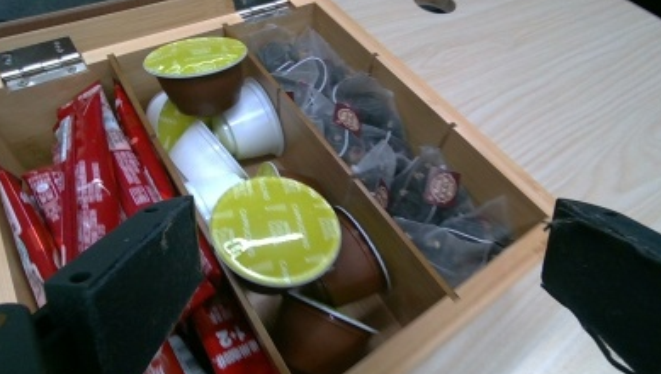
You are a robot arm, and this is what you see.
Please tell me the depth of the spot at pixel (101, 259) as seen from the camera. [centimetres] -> Somewhere near 6.4cm.
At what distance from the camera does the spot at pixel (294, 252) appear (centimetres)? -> I'd say 14.6cm.
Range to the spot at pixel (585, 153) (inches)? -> Estimated at 12.0in.
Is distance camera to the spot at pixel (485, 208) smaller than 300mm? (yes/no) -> yes
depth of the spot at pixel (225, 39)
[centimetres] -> About 21.5cm.
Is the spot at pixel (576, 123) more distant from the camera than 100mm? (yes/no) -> yes
